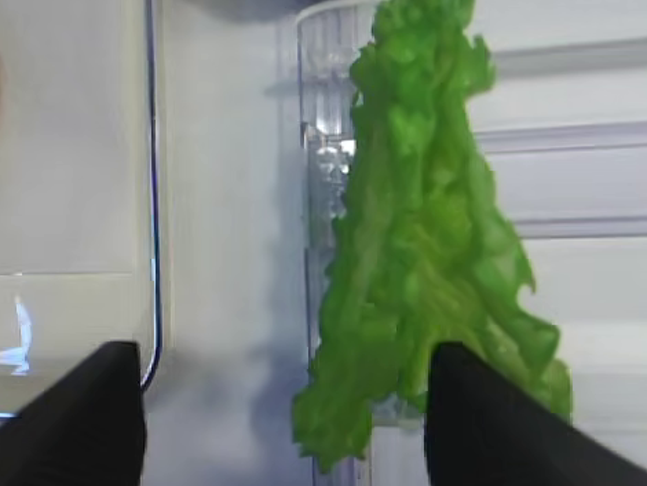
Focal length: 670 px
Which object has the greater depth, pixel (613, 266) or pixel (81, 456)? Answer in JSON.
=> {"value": "pixel (613, 266)"}
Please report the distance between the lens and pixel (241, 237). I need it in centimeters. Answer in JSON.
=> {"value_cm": 24.0}
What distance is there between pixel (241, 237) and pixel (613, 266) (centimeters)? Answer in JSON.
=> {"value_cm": 12.3}
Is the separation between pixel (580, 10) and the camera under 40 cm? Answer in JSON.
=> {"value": true}
